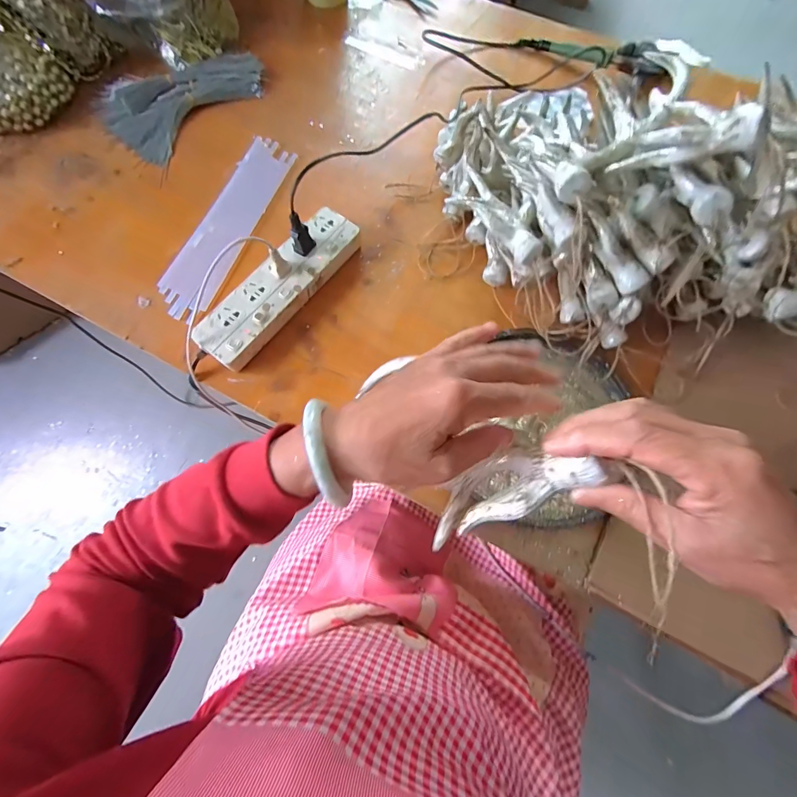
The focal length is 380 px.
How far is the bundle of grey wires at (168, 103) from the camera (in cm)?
61.1
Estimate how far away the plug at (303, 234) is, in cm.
46.8
